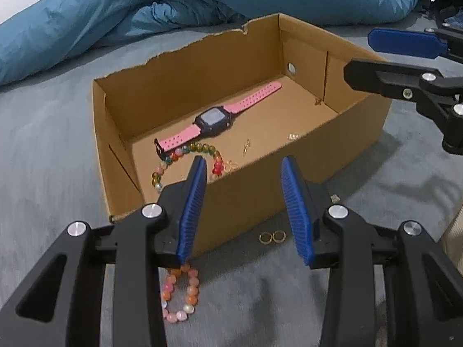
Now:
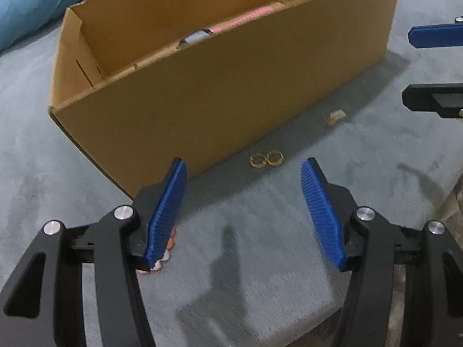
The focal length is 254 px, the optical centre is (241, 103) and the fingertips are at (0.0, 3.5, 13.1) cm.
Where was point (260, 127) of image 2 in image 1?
[268, 213]
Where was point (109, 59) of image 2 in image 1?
[130, 128]
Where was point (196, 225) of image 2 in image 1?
[215, 288]
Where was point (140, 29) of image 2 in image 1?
[159, 102]
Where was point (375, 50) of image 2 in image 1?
[370, 138]
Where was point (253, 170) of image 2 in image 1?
[261, 246]
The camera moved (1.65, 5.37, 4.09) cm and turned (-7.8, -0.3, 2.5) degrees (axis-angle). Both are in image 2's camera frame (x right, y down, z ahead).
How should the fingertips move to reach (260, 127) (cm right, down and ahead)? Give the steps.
Same point in image 1: (268, 213)
Lens distortion: too large to triangulate
Depth by eye ≈ 20.0 cm
Right of the camera = (x - centre x) * depth / focal length = (260 - 241) * 20.0 / 254 = 1.5 cm
Down from the camera = (y - centre y) * depth / focal length = (127 - 103) * 20.0 / 254 = 1.9 cm
From the fingertips = (right, down, depth) - fingertips = (1.5, 1.9, 20.0) - (0.0, 3.5, 13.1) = (1.5, -1.6, 6.9) cm
Between the fingers? no
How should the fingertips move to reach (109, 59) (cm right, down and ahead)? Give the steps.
Same point in image 1: (130, 128)
Lens distortion: too large to triangulate
Depth by eye ≈ 30.4 cm
Right of the camera ≈ -17.6 cm
Down from the camera ≈ -5.9 cm
From the fingertips = (right, down, depth) - fingertips = (-17.6, -5.9, 30.4) - (0.0, 3.5, 13.1) = (-17.6, -9.4, 17.3) cm
Between the fingers? no
